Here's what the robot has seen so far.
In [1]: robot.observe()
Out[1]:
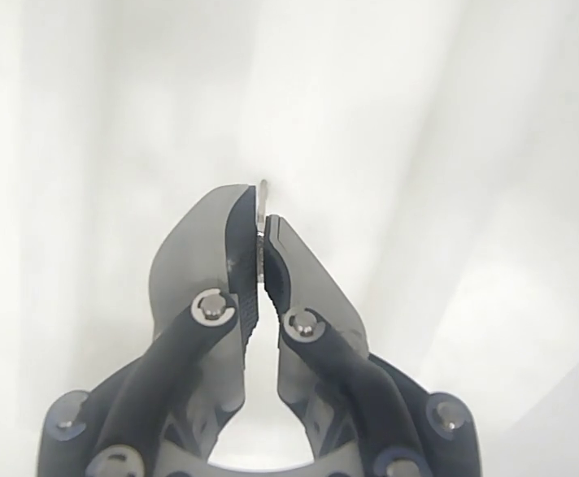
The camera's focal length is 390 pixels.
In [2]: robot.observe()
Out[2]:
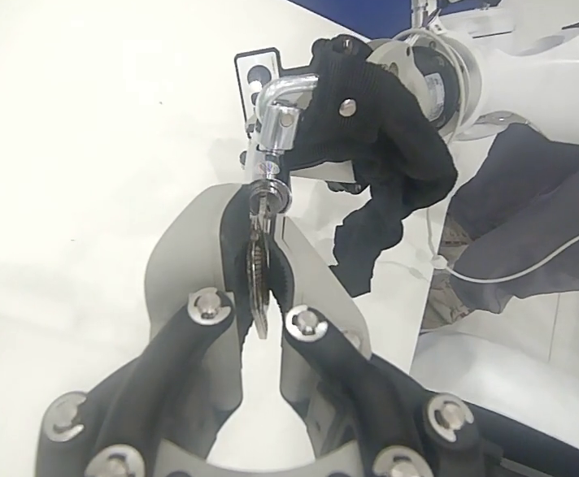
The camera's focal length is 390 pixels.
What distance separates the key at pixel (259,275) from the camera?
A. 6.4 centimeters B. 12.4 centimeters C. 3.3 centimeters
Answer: B
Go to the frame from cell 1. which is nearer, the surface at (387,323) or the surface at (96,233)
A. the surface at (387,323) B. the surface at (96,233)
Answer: B
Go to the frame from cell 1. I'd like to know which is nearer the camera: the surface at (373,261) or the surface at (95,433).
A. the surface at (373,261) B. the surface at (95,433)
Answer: B
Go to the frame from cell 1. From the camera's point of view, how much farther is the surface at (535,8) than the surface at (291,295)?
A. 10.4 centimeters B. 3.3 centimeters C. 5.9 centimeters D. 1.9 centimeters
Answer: C
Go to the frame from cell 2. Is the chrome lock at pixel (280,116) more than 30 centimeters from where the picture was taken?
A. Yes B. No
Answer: B
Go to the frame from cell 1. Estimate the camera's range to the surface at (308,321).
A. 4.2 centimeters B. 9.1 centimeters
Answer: B
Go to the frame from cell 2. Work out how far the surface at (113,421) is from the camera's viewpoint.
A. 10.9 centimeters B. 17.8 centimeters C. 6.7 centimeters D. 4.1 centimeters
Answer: C
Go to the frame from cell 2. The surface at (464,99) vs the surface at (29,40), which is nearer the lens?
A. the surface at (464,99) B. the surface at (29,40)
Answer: A
